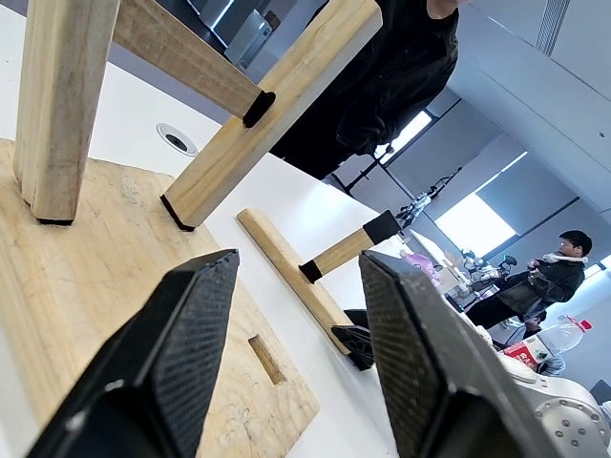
point <197, 172> or point <396, 109> farther away = point <396, 109>
straight-line distance point <68, 260> to point <396, 109> (millimetres) = 1193
point <82, 299> distance to camera (millimetres) = 140
point <68, 260> distance to camera (millimetres) = 148
point <82, 299>–point <197, 172> distance (millimetres) = 121
less depth (point <175, 45> vs point <537, 387>) = point <175, 45>
